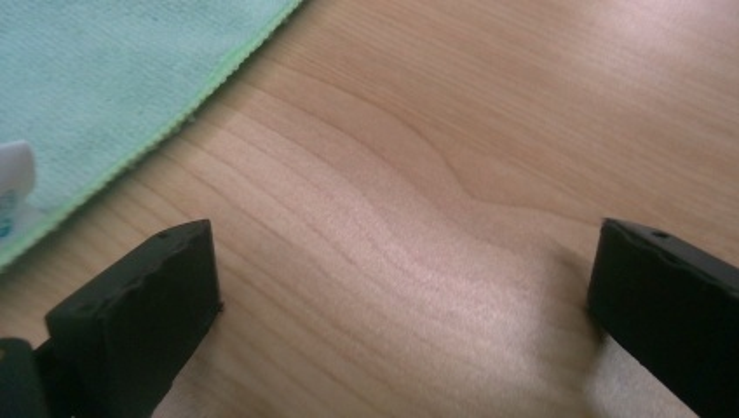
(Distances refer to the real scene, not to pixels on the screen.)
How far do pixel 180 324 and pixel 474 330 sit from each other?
0.218ft

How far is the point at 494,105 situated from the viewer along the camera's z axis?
12.0 cm

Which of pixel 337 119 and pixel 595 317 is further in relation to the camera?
pixel 337 119

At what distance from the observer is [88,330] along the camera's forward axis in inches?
2.04

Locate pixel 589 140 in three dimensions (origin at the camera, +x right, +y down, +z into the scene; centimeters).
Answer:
(6.7, -2.1, 11.4)

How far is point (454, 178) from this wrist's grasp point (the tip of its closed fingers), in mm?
22

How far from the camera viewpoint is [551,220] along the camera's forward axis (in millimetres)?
105

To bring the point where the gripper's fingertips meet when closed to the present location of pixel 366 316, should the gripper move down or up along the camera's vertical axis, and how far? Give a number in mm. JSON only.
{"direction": "down", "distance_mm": 21}

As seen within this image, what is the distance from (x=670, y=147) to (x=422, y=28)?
8.7 cm

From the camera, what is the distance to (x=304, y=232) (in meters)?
0.105

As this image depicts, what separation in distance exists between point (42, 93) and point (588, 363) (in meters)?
0.181

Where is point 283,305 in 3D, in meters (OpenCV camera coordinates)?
(-0.022, 0.025, 0.097)

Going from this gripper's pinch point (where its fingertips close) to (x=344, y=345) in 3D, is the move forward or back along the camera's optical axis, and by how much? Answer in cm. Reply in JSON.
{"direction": "back", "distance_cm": 1.9}

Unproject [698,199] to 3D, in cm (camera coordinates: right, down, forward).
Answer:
(9.3, -0.3, 10.6)

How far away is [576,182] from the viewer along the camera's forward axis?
109 mm

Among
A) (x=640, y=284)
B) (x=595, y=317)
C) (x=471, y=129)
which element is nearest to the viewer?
(x=640, y=284)

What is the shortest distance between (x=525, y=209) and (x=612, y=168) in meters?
0.031

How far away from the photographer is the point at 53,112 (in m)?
0.122

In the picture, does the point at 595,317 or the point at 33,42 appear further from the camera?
the point at 33,42

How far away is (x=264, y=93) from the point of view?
12.4 centimetres

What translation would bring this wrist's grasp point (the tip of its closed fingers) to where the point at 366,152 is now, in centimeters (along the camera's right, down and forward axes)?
(-0.9, -2.3, 0.2)

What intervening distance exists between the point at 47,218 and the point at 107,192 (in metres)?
0.016

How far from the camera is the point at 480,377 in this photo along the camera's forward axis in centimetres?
9.0

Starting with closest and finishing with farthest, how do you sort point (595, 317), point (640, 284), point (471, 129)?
point (640, 284) < point (595, 317) < point (471, 129)

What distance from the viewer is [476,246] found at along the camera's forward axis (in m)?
0.102

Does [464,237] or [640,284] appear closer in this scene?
[640,284]
